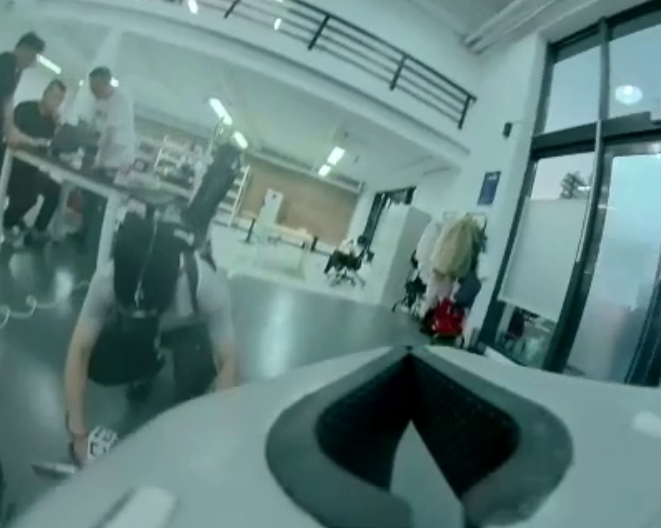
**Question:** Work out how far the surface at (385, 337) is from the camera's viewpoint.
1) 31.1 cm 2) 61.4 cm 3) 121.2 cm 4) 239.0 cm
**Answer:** 4)

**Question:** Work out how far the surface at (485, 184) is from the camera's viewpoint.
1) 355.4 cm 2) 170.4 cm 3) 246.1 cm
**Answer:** 3)

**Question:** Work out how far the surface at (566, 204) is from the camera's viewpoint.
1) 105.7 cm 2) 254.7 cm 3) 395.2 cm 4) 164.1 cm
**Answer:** 4)

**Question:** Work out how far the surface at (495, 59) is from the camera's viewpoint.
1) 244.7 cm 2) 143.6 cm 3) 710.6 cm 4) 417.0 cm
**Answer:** 1)

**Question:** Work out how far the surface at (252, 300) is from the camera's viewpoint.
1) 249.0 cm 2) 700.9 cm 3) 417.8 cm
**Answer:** 1)

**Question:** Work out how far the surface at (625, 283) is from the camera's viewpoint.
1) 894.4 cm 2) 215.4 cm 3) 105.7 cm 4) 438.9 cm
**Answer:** 3)

